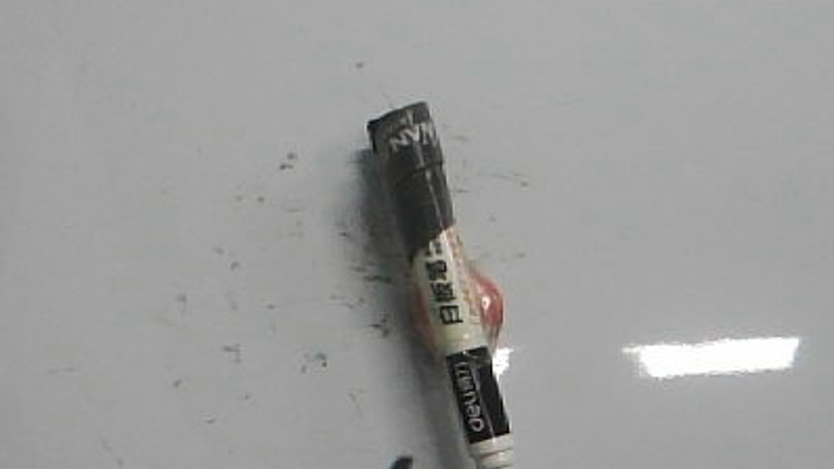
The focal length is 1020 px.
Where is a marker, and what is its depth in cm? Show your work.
Position in the image: (405, 141)
Endpoints: (433, 330), (481, 316)
Size in the image = sqrt((481 - 433)**2 + (330 - 316)**2) = 50 px
Physical size ~ 1.6 cm
Depth = focal length * physical size / size in the image = 1020 * 1.6 / 50 = 32.6 cm
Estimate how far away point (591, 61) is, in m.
0.356
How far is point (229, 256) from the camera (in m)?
0.349
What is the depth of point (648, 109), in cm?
35.4
